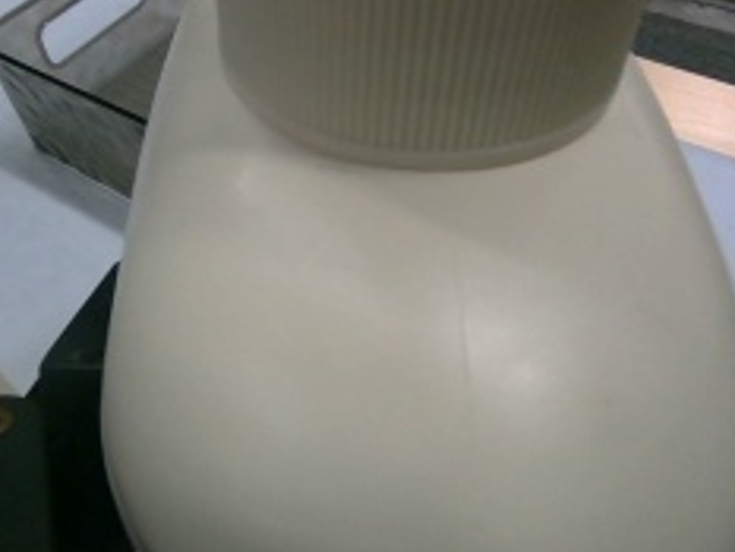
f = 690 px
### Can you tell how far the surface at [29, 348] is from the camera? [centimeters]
about 31.5 centimetres

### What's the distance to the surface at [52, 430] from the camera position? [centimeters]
about 7.4 centimetres

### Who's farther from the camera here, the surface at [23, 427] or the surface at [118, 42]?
the surface at [118, 42]

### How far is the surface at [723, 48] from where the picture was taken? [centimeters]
about 145.2 centimetres

